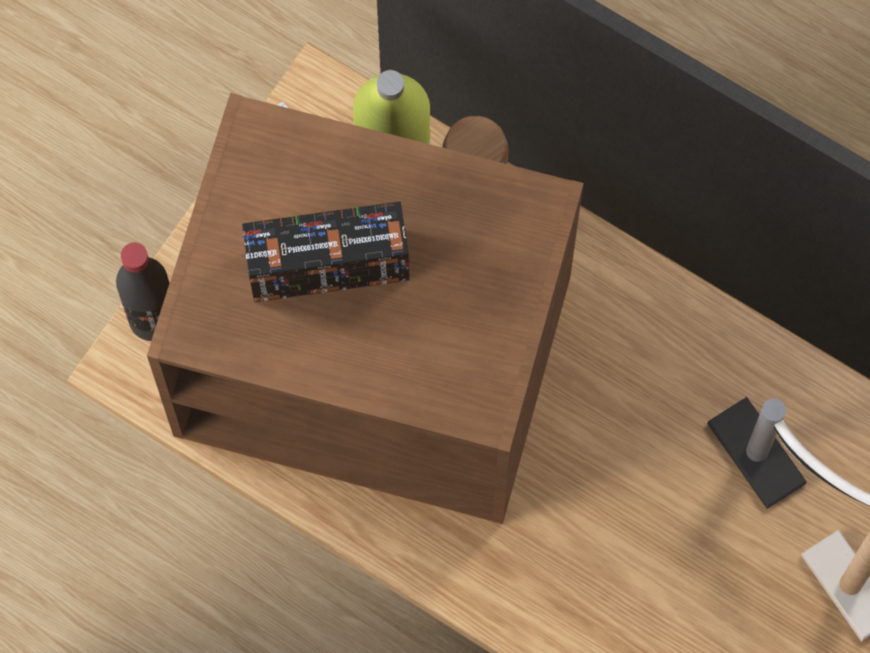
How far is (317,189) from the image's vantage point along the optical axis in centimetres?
317.4

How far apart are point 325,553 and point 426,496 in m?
0.668

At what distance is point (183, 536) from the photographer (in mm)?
4045

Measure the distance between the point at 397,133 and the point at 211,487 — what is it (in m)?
0.942

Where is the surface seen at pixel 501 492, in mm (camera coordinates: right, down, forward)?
(75, 186, 3258)

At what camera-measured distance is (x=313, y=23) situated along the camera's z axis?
14.029 ft

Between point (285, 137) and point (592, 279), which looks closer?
point (285, 137)

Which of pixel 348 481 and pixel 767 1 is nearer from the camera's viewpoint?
pixel 348 481

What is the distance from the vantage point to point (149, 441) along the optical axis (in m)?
4.086

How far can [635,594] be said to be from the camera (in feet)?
11.066

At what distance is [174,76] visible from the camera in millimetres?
4251

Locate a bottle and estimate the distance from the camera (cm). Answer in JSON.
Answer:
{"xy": [141, 289], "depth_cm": 331.0}

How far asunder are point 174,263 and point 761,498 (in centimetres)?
75.4

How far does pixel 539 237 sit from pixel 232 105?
370mm

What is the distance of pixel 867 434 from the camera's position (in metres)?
3.430

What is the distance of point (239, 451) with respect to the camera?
3412mm

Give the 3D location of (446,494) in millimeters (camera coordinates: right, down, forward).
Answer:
(13, 196, 3396)

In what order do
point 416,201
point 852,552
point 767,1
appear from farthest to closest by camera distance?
1. point 767,1
2. point 852,552
3. point 416,201
